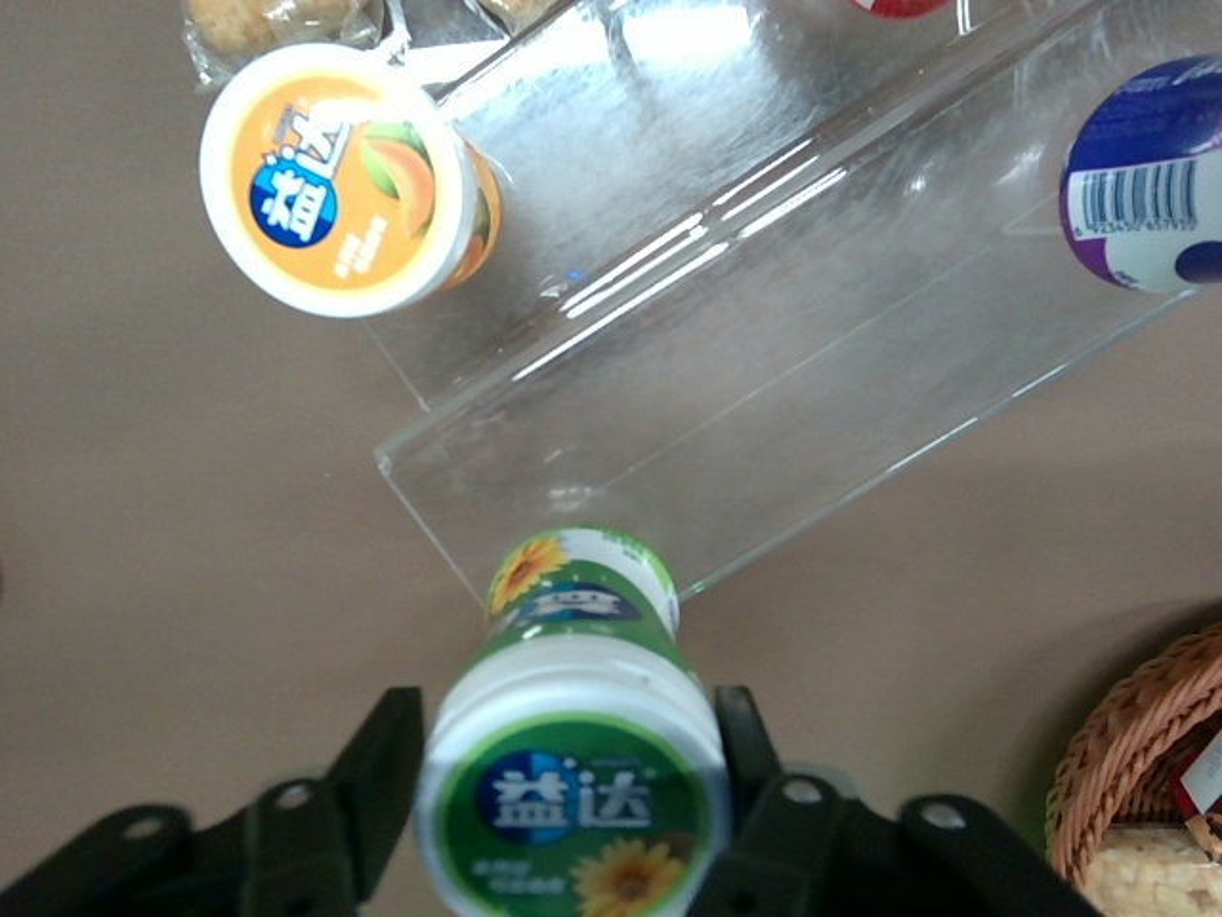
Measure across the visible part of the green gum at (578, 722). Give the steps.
Real span ≈ 4.8 cm
Endpoints: (434, 722), (716, 722)
Span in the image = 716 − 434 = 282 px
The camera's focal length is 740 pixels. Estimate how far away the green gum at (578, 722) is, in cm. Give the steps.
Depth = focal length × real span / span in the image = 740 × 4.8 / 282 = 12.6 cm
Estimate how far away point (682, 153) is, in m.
0.309
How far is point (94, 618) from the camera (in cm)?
36.2
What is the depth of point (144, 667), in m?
0.369
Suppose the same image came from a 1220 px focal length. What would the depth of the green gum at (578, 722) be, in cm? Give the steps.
Depth = focal length × real span / span in the image = 1220 × 4.8 / 282 = 20.8 cm
